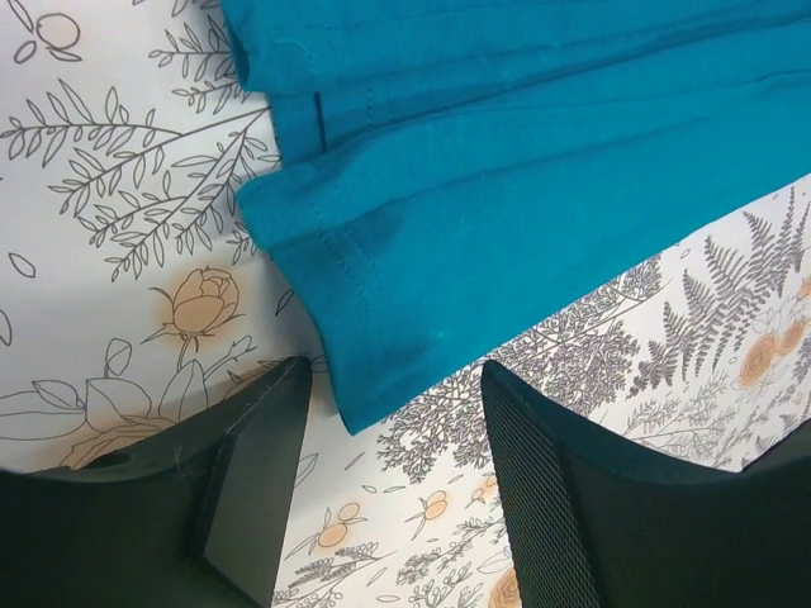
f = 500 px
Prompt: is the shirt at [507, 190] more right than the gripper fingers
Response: yes

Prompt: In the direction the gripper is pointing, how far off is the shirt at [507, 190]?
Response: About 0.050 m, forward only.

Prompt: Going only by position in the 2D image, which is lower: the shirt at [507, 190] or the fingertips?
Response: The fingertips are lower in the 2D image.

